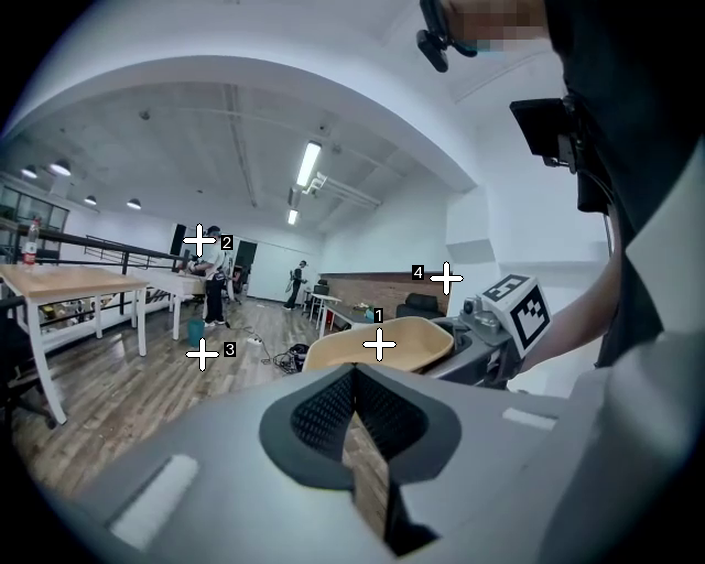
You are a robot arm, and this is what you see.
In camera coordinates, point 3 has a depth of 5 feet.
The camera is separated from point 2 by 15 feet.
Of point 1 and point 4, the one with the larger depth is point 4.
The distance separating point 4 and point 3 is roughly 9 feet.
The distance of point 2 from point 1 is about 24 feet.
